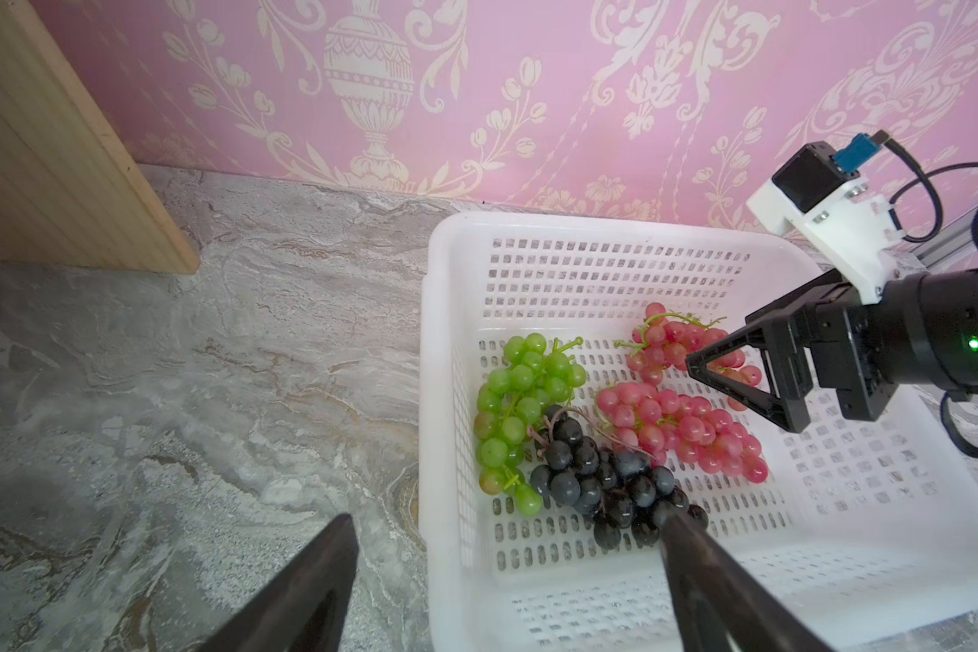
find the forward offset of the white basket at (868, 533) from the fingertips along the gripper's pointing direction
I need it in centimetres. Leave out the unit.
11.3

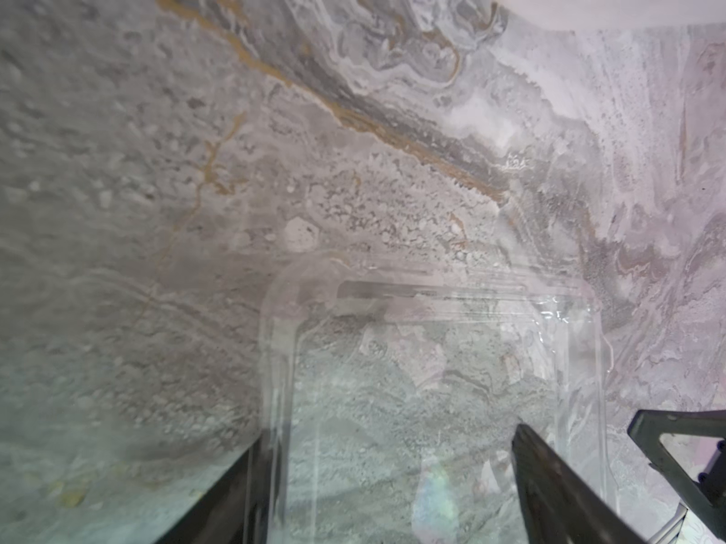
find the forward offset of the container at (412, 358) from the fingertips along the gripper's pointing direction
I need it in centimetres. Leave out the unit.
3.5

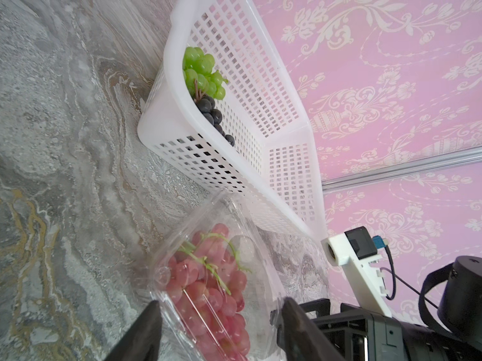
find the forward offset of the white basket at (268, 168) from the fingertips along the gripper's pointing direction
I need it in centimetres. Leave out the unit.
37.1

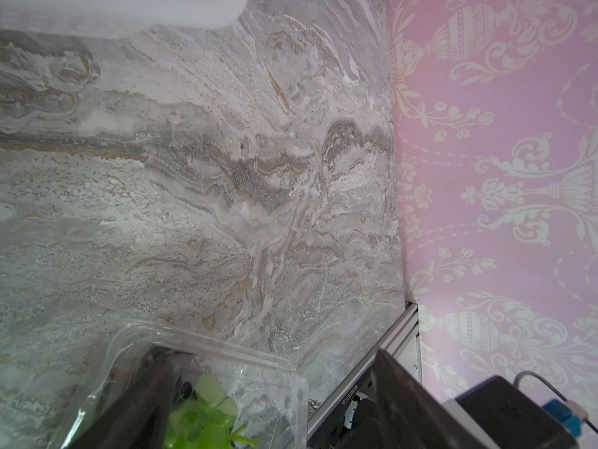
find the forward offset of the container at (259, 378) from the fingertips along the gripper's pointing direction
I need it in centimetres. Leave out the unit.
11.6

